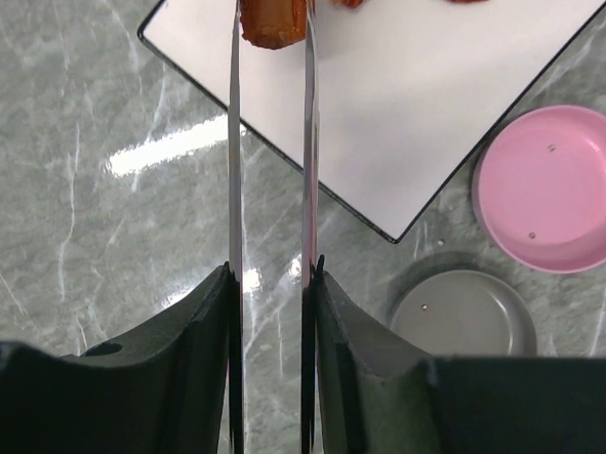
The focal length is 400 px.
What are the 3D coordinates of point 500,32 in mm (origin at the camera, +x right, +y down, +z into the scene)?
(129, -127, 263)

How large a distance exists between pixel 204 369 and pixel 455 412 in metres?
0.076

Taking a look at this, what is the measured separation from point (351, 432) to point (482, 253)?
279mm

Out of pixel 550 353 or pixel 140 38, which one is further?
pixel 550 353

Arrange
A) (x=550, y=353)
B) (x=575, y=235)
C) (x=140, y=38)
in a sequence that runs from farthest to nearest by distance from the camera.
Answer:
1. (x=550, y=353)
2. (x=575, y=235)
3. (x=140, y=38)

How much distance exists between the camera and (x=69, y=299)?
30.0cm

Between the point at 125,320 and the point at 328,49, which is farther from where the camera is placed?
the point at 125,320

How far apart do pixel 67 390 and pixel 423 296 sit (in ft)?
0.967

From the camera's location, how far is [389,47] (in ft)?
0.867

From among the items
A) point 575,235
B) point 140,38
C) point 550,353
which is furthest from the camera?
point 550,353

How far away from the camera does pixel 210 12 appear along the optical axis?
0.248 m

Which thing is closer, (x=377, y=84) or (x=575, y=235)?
(x=377, y=84)

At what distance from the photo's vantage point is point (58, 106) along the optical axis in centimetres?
26.9

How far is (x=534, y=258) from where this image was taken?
281 millimetres

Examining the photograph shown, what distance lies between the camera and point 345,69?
0.869 ft

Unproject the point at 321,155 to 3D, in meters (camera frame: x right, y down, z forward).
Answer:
(0.012, -0.048, 0.271)

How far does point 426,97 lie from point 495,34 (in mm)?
59

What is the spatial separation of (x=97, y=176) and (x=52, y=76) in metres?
0.072

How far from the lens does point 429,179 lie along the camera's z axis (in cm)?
27.7

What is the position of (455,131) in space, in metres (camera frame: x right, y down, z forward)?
(0.103, -0.065, 0.274)

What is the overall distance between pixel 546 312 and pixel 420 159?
0.553 feet

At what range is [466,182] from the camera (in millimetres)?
297

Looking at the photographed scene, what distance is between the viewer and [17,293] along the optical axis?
0.297 m
